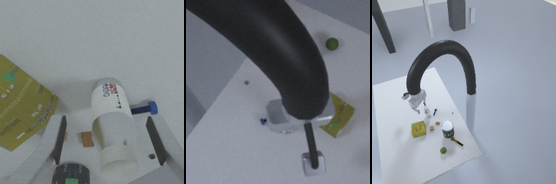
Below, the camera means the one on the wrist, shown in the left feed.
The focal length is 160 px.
The block at pixel 87,139 is further than the bolt at pixel 146,109 by how much (millimeters)? No need to be exact. Answer in JSON.
Answer: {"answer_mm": 40}
Would the nut at pixel 152,156 be more than 400 mm from the camera in this shot? Answer in JSON.
Answer: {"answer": false}
How far is the nut at pixel 152,156 away from the bolt at pixel 146,109 (millimeters)? No need to be exact. Answer in JSON.
Answer: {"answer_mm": 129}
Give me the direct distance from pixel 45,51 to the box at pixel 9,104. [millimeters] No need to be exact. Answer in JSON.
Answer: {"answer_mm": 69}
How far off is pixel 9,53 from whoever took this picture (millimeters)? No need to be exact. Answer in JSON.
Answer: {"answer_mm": 178}
camera to the box at pixel 9,104 distance pls
[millimeters] No need to be exact. Answer in JSON.
Answer: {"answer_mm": 162}
Tell me which of pixel 70,118 and pixel 94,64 is more distant from the lens. Answer in JSON.
Answer: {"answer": "pixel 70,118"}
